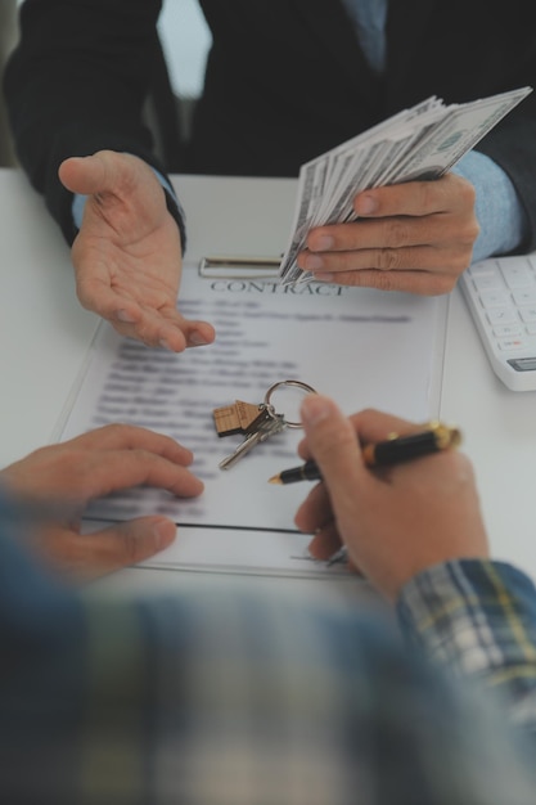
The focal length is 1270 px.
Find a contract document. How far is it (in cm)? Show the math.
Position in the image: (244, 370)
Edge pixels: (90, 509), (445, 297)
Size in pixels = √((445 − 90)² + (509 − 297)²) = 413 px
Real size ≈ 24.4 cm
Distance from the camera = focal length × real size / size in pixels = 1270 × 24.4 / 413 = 75.0 cm
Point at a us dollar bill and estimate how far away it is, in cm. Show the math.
Position in the image: (388, 163)
Edge pixels: (280, 264), (527, 86)
Size in pixels = √((527 − 280)² + (264 − 86)²) = 304 px
Real size ≈ 16.6 cm
Distance from the camera = focal length × real size / size in pixels = 1270 × 16.6 / 304 = 69.3 cm
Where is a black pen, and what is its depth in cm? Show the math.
Position in the image: (387, 453)
Edge pixels: (269, 481), (459, 432)
Size in pixels = √((459 − 269)² + (481 − 432)²) = 196 px
Real size ≈ 9.4 cm
Distance from the camera = focal length × real size / size in pixels = 1270 × 9.4 / 196 = 60.9 cm
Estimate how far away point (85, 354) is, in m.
0.782
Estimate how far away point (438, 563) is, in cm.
58.1
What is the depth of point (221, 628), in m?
0.490
